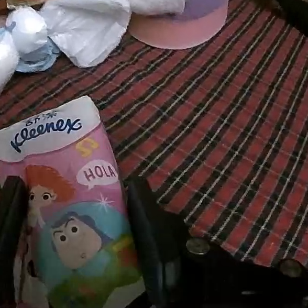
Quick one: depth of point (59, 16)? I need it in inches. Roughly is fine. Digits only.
7
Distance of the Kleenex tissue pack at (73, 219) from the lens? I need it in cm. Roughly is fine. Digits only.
11
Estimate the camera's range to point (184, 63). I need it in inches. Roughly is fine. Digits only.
8
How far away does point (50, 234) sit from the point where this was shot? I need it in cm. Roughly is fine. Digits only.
10
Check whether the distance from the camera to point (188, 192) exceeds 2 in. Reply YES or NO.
YES.
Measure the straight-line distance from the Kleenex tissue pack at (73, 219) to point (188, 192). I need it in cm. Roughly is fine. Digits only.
6
